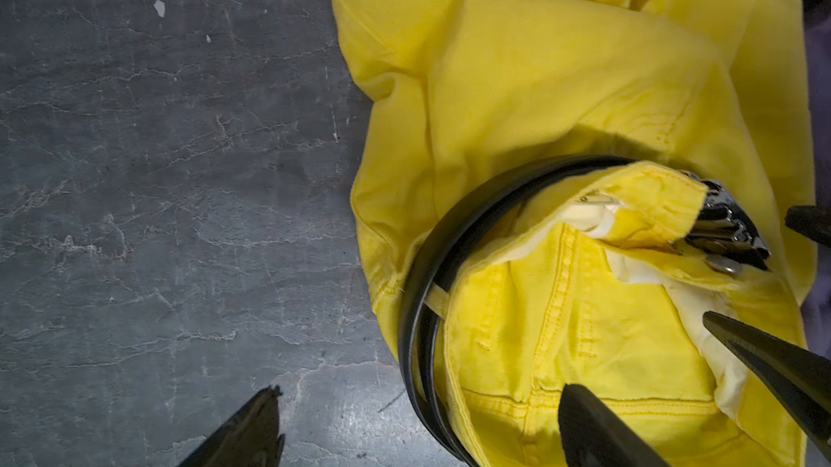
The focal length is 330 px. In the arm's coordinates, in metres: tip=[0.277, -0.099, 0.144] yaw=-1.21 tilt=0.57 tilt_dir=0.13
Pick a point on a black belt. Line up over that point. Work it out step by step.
Black belt: pixel (454, 238)
Going straight down, the gripper lands at: (399, 335)
Offset right in the picture ≈ 0.028 m
Offset up in the picture ≈ 0.049 m
Picture right, in the arm's axes = (cos(yaw), sin(yaw)) = (cos(-1.21), sin(-1.21)) = (0.353, -0.936)
Picture up, in the arm's axes = (-sin(yaw), cos(yaw)) = (0.936, 0.353)
Move = offset right × picture right + offset up × picture up = 0.028 × (0.353, -0.936) + 0.049 × (0.936, 0.353) = (0.056, -0.009) m
New position = tip + move = (0.277, -0.099) + (0.056, -0.009) = (0.333, -0.108) m
Distance to move = √(0.056² + (-0.009)²) = 0.057 m
Lined up already (within 0.02 m)? 0.057 ≥ 0.02, so no
